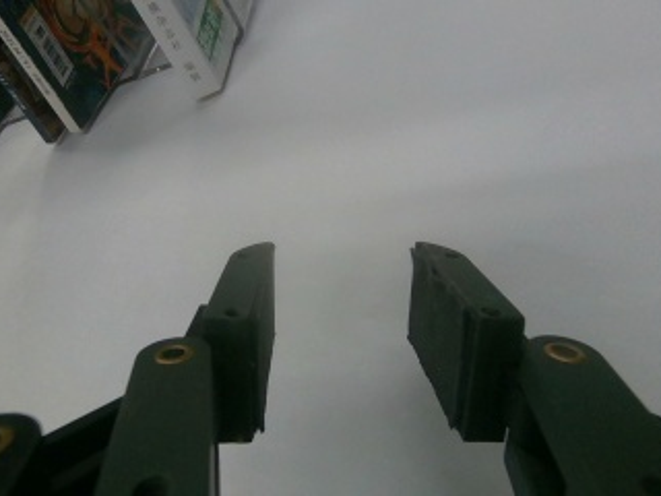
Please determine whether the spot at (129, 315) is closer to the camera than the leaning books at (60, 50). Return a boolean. true
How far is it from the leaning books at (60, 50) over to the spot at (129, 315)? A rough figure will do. roughly 174 mm
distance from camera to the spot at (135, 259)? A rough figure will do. roughly 192 mm
